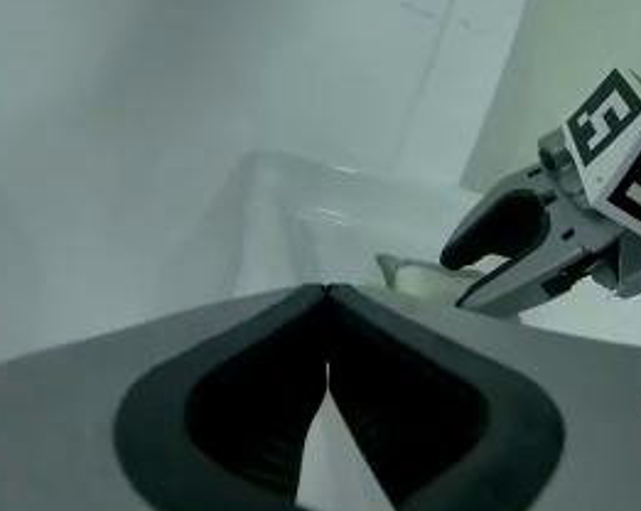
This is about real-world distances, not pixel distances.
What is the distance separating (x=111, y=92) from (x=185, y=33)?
10.8 cm

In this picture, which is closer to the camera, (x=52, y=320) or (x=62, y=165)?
(x=62, y=165)

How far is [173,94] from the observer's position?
1.164ft

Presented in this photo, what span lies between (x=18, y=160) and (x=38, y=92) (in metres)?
0.096

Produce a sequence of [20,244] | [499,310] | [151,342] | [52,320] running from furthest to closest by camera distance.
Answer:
1. [52,320]
2. [20,244]
3. [499,310]
4. [151,342]

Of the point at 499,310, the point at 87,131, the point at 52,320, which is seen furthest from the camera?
the point at 52,320

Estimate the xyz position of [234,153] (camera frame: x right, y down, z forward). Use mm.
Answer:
(-97, -109, 398)

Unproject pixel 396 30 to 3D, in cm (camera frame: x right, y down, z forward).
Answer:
(8.4, -23.3, 33.7)

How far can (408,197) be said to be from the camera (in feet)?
1.399

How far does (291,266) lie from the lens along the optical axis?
267 millimetres

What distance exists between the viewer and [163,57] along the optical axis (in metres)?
0.332

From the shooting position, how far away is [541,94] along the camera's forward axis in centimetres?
54.2

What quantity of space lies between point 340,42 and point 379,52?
4.5 cm

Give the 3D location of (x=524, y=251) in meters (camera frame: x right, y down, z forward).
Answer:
(0.137, 0.005, 0.243)

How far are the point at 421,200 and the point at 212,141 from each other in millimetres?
250

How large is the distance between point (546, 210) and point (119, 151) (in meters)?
0.424

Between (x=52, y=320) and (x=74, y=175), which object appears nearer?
(x=74, y=175)

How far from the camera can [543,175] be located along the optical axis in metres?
0.259

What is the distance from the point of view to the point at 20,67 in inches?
12.55

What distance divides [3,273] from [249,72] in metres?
0.469

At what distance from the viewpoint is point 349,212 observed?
15.31 inches

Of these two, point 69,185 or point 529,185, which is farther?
point 69,185

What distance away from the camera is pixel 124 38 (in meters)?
0.315
